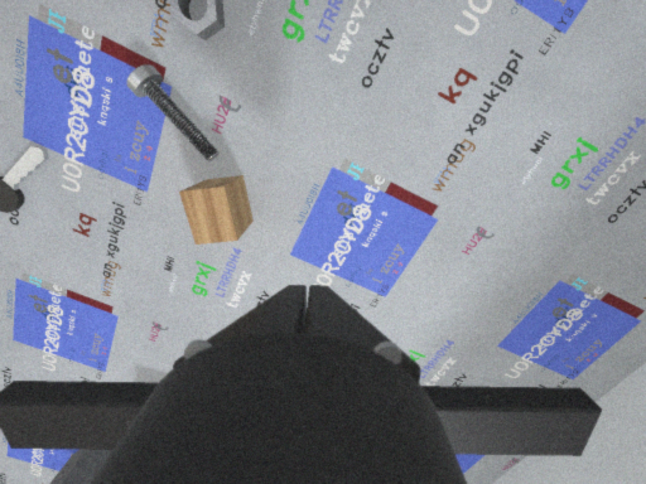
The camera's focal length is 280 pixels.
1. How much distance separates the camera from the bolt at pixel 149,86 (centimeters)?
13.2 cm.
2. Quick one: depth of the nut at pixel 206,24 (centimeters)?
12.2 cm.
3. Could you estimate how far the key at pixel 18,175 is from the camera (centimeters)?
15.8 cm.
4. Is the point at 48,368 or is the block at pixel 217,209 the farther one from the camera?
The point at 48,368.
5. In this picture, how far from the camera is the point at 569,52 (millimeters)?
130 mm.
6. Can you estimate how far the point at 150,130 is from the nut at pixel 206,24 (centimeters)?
6.0 cm.
